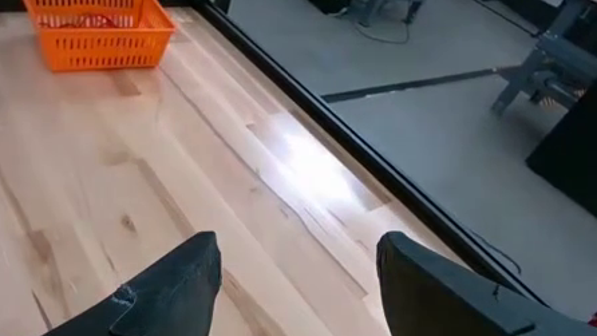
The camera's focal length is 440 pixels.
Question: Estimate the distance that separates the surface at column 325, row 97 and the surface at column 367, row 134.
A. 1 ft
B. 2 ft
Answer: A

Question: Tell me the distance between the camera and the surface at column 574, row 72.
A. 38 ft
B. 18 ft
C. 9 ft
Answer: C

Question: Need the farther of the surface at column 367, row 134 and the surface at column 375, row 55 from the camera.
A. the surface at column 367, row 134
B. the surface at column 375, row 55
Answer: B

